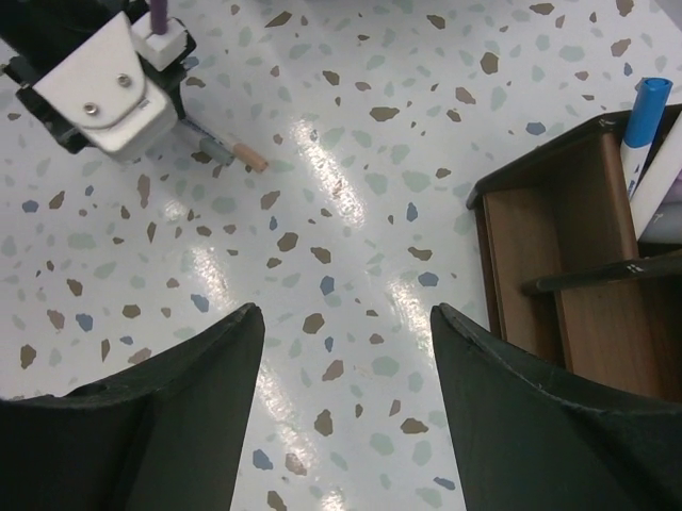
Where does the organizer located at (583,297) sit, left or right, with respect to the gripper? right
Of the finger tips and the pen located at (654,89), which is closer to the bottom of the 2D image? the finger tips
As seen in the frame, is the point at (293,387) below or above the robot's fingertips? below
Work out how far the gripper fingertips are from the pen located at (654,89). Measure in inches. around 6.8 inches
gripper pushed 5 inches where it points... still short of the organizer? nope
